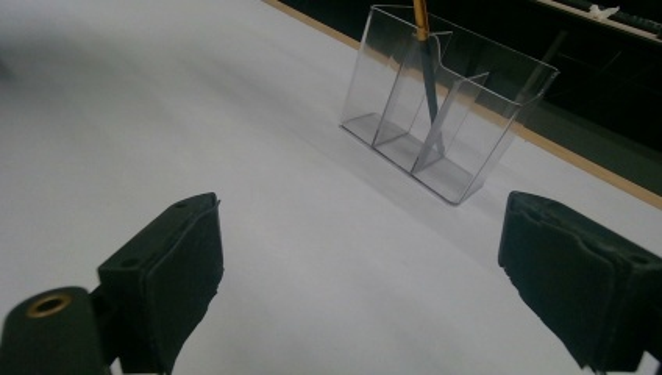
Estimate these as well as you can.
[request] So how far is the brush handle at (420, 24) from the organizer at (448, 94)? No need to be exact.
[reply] 5 cm
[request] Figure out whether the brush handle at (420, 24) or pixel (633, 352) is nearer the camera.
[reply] pixel (633, 352)
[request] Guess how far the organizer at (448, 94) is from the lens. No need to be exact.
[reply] 22 cm
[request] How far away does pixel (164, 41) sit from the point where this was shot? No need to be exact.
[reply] 36 cm
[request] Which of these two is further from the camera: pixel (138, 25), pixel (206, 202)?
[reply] pixel (138, 25)
